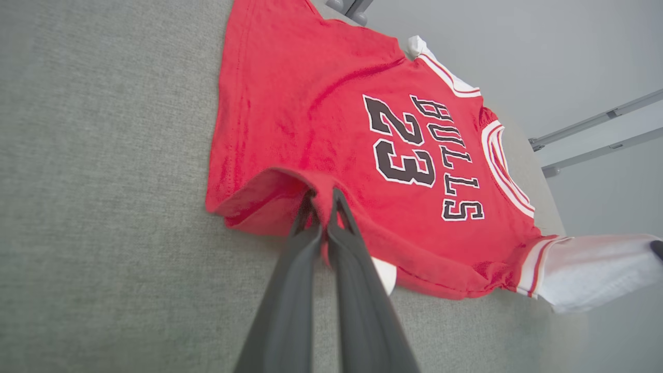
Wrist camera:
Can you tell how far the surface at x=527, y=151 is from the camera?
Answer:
47.5 centimetres.
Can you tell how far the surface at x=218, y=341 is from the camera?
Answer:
13.1 centimetres.
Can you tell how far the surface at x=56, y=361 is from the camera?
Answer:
9.9 centimetres.
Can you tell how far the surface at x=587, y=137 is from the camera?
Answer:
101.0 centimetres.
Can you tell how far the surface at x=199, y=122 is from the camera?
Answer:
16.0 centimetres.
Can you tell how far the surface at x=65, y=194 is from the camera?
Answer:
11.6 centimetres.
